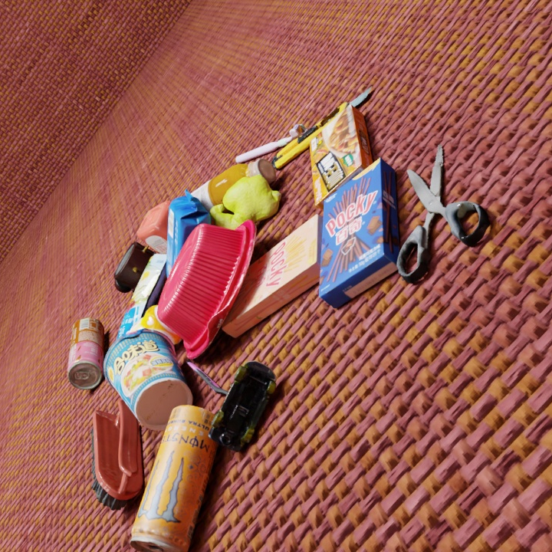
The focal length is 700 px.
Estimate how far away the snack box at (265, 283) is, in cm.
81.8
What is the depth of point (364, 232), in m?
0.714
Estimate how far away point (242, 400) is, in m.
0.688
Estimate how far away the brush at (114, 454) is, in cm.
85.5
